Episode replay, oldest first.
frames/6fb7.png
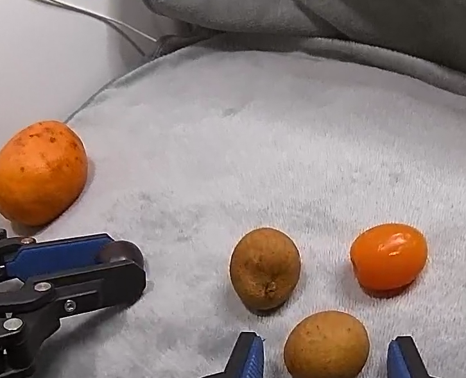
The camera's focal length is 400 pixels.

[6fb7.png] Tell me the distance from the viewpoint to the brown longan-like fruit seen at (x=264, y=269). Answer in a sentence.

The brown longan-like fruit seen at (x=264, y=269) appears at a camera distance of 135 millimetres.

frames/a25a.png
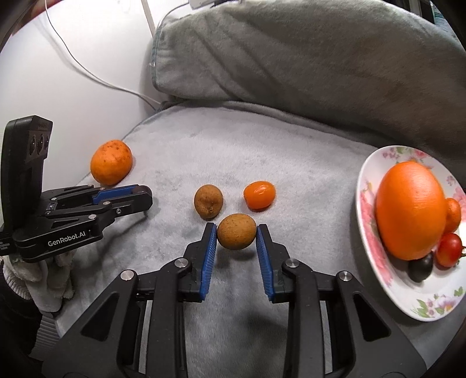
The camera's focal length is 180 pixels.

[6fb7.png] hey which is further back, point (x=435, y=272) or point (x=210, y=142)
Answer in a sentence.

In terms of distance to the camera, between point (x=435, y=272) and point (x=210, y=142) the larger belongs to point (x=210, y=142).

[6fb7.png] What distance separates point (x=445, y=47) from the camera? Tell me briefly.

Along the camera's viewing axis, point (x=445, y=47) is 213 millimetres out.

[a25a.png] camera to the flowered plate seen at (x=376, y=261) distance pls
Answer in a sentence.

The distance from the camera to the flowered plate seen at (x=376, y=261) is 78 millimetres.

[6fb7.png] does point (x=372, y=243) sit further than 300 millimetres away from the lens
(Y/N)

N

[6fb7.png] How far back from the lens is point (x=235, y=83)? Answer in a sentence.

The estimated depth of point (x=235, y=83) from the camera is 289 millimetres.

